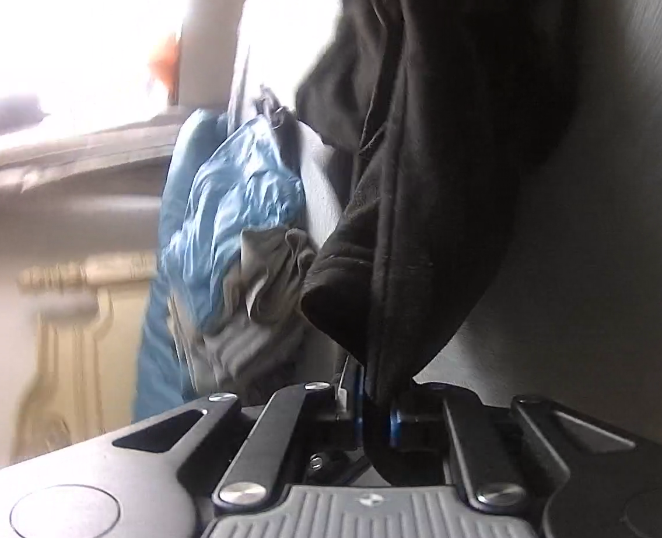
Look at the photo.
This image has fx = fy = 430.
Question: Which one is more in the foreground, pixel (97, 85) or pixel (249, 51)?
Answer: Pixel (249, 51)

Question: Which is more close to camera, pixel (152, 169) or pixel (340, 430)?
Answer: Pixel (340, 430)

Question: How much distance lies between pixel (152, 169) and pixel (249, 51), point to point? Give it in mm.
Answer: 977 mm

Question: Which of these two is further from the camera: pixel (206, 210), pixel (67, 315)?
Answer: Pixel (67, 315)

